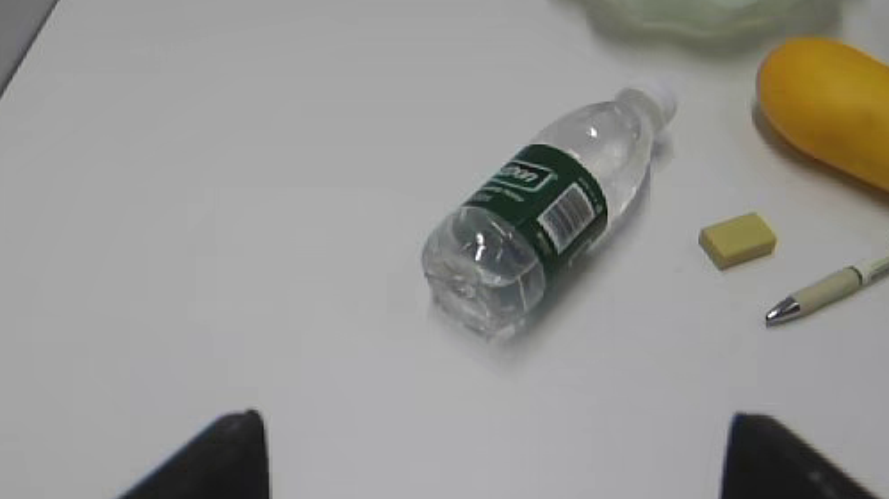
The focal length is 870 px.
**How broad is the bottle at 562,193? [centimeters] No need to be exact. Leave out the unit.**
6

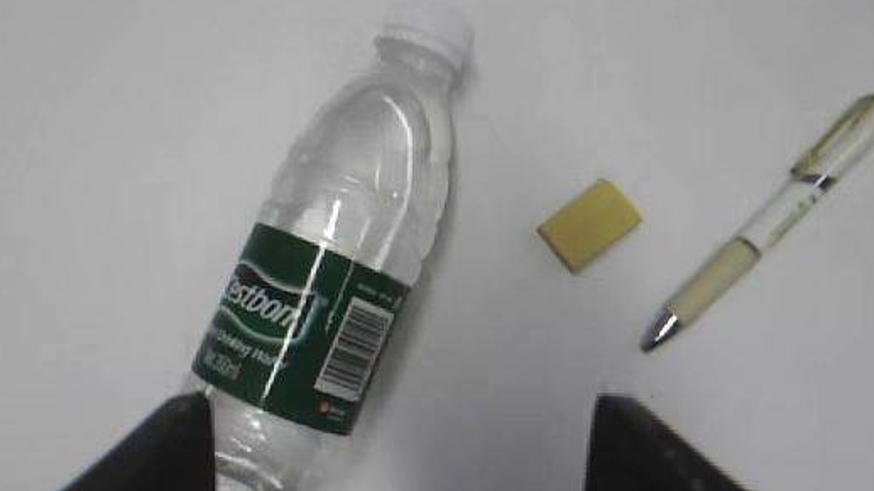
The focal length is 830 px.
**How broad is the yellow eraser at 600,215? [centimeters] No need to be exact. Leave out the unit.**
2

